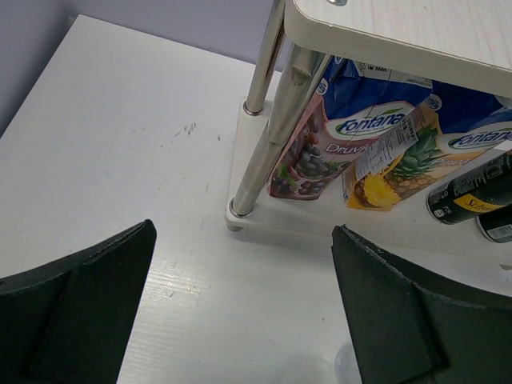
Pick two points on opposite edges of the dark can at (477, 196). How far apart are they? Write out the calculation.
Real size ≈ 5.3 cm
Edge pixels: (466, 173), (486, 212)
Size in the image = sqrt((486 - 466)^2 + (212 - 173)^2) = 44 px
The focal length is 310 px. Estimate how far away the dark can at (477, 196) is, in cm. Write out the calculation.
Depth = focal length * real size / size in the image = 310 * 5.3 / 44 = 37.3 cm
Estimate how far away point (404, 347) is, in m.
0.08
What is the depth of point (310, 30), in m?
0.14
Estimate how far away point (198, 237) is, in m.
0.44
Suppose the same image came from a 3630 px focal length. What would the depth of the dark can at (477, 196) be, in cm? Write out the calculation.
Depth = focal length * real size / size in the image = 3630 * 5.3 / 44 = 437.2 cm
